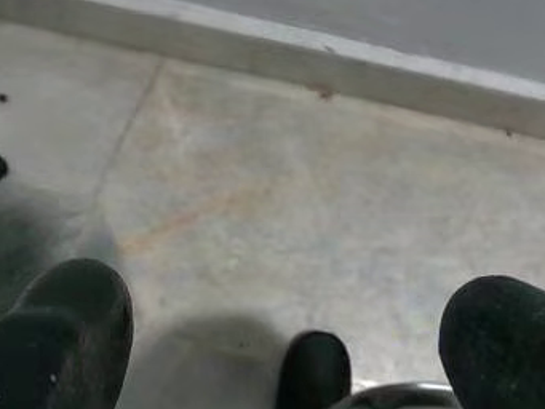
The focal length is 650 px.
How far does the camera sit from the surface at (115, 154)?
686 mm.
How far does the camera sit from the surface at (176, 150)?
690 mm.
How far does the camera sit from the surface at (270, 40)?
631 mm.
